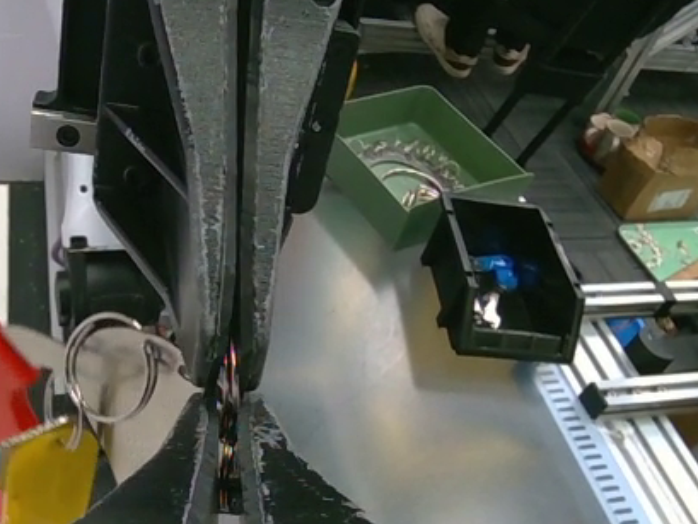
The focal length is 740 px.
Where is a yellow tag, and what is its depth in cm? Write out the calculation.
Pixel: (40, 470)
Endpoints: (0, 488), (95, 468)
Size in pixels = sqrt((95 - 0)^2 + (488 - 468)^2) = 97 px
True size ≈ 2.4 cm
Depth = focal length * true size / size in pixels = 740 * 2.4 / 97 = 18.3 cm
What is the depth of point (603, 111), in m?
2.655
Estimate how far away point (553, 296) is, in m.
0.756
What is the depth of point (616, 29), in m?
1.704
